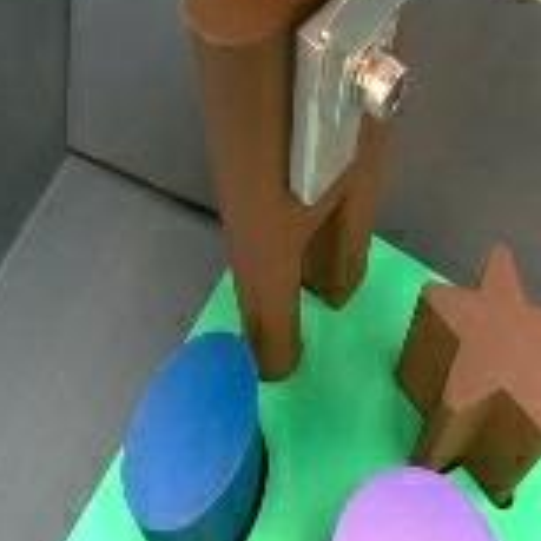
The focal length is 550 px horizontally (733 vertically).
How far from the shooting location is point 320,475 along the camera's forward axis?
214mm

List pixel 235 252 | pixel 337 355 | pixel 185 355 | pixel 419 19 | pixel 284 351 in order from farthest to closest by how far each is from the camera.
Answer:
pixel 419 19, pixel 337 355, pixel 284 351, pixel 185 355, pixel 235 252

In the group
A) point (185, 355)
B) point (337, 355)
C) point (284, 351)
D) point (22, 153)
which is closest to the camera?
point (185, 355)

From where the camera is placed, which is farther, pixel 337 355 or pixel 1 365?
pixel 1 365

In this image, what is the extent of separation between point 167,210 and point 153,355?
0.238ft

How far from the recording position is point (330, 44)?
0.106 metres

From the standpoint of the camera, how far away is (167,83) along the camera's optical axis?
1.047 ft

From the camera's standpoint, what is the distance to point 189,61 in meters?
0.313

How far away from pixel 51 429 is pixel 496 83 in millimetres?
254

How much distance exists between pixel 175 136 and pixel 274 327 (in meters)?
0.163

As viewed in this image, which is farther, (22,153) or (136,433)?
(22,153)

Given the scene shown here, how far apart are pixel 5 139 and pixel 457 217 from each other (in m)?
0.251

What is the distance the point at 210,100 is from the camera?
0.118 meters

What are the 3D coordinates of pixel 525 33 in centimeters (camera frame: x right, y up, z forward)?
(12.2, 8.5, 26.3)

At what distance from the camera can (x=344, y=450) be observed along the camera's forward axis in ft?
0.716

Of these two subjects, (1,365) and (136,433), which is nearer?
(136,433)

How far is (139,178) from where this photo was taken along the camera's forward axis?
337mm

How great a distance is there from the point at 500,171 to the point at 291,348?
0.450 feet

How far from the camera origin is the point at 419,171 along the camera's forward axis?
0.288 metres

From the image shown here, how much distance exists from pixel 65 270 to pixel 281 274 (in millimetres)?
188

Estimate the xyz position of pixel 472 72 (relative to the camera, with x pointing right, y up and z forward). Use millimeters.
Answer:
(100, 74, 272)

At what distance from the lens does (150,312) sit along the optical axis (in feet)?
0.987

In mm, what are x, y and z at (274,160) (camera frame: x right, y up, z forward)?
(1, 20, 131)
